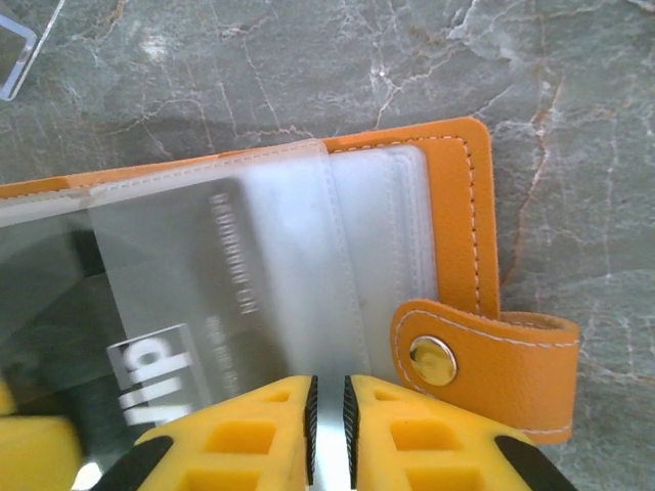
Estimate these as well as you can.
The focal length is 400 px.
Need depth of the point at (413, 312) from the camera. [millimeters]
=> 75 millimeters.
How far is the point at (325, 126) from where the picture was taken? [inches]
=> 3.5 inches.
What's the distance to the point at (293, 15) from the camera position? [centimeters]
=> 8.7 centimeters.
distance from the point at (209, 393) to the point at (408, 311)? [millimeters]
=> 48 millimeters.
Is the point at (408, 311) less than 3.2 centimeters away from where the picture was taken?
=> No.
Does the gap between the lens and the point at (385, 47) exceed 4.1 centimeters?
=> Yes.
